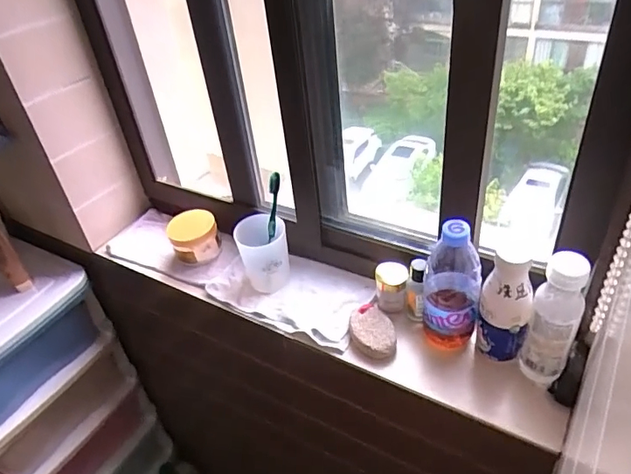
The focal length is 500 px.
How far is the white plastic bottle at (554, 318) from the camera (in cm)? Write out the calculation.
Edges: (573, 251), (538, 384)
Actual size ≈ 16.2 cm
Size in the image = √((573 - 538)² + (384 - 251)²) = 138 px
Distance from the camera = focal length × actual size / size in the image = 500 × 16.2 / 138 = 58.7 cm
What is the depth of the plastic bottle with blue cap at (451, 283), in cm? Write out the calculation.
Edges: (456, 218), (449, 349)
Actual size ≈ 17.1 cm
Size in the image = √((456 - 449)² + (349 - 218)²) = 131 px
Distance from the camera = focal length × actual size / size in the image = 500 × 17.1 / 131 = 65.3 cm
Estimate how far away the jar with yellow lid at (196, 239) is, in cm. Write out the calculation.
Edges: (193, 208), (193, 264)
Actual size ≈ 9.8 cm
Size in the image = 264 - 208 = 56 px
Distance from the camera = focal length × actual size / size in the image = 500 × 9.8 / 56 = 87.5 cm
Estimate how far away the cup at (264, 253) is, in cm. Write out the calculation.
Edges: (253, 214), (278, 290)
Actual size ≈ 12.7 cm
Size in the image = √((278 - 253)² + (290 - 214)²) = 80 px
Distance from the camera = focal length × actual size / size in the image = 500 × 12.7 / 80 = 79.4 cm
